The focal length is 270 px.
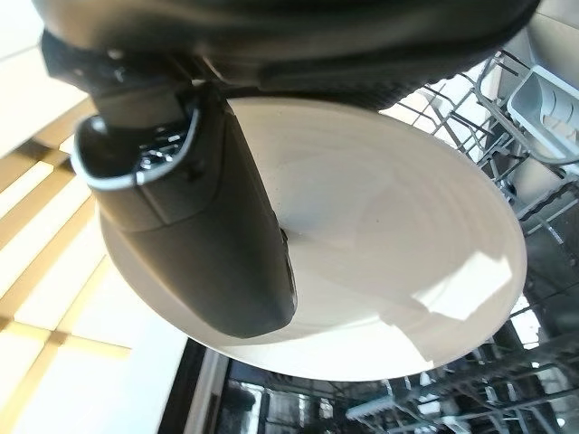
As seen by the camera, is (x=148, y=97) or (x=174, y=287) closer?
(x=148, y=97)

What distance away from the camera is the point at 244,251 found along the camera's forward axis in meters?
0.065

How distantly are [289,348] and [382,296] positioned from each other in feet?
0.253

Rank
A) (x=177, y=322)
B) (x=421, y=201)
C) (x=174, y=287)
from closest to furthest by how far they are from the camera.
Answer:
(x=174, y=287) < (x=421, y=201) < (x=177, y=322)

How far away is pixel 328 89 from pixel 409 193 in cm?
5.6

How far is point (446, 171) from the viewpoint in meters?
0.086

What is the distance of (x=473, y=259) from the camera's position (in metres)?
0.113

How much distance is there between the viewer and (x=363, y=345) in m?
0.172

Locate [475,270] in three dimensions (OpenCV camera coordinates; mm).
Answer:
(79, 19, 116)

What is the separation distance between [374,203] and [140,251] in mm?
88

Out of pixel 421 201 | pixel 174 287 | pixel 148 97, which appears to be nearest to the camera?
pixel 148 97

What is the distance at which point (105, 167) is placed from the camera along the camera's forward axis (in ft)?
0.163

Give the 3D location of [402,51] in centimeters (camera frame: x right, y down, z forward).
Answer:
(2.0, -3.1, 4.8)

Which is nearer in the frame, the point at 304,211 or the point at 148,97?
the point at 148,97

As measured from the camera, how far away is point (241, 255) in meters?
0.065

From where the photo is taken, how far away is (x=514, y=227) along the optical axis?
9.4 cm

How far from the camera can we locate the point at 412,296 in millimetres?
145

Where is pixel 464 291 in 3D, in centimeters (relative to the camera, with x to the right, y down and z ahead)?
(8.1, 3.0, 12.6)

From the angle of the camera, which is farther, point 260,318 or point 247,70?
point 260,318

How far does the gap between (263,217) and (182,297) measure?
0.030m

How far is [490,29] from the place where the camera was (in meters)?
0.045

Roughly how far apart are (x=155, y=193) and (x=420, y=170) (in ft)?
0.261
